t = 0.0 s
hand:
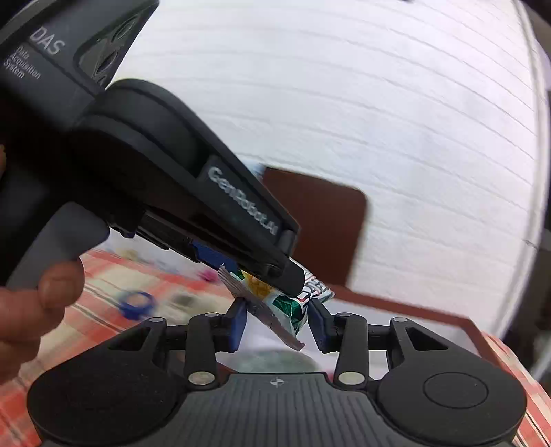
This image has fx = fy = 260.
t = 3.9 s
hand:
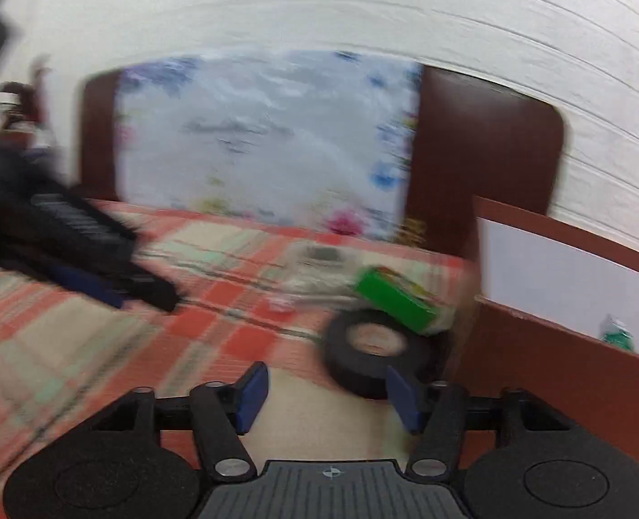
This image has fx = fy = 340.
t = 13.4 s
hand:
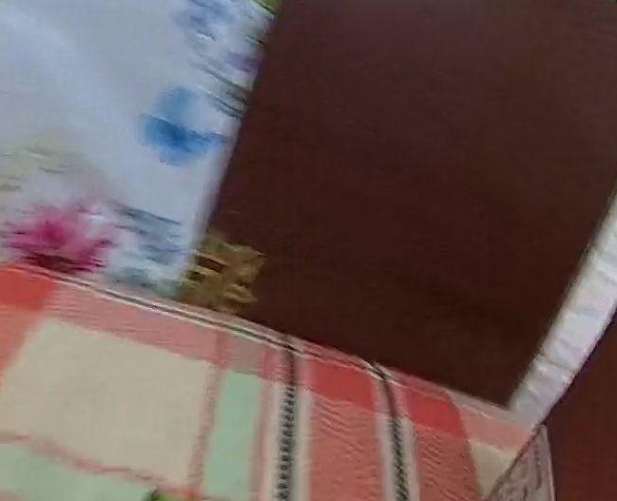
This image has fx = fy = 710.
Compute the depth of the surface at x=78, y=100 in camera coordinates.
approximately 30.8 centimeters
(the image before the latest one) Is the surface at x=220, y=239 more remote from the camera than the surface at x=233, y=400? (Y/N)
Y
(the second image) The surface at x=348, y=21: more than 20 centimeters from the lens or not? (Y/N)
Y
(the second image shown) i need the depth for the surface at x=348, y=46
approximately 35.7 centimeters
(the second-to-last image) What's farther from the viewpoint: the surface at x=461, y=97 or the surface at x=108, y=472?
the surface at x=461, y=97
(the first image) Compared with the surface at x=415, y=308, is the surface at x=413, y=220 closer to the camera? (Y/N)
N
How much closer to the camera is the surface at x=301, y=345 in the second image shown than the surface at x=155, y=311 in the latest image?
11.7 centimeters
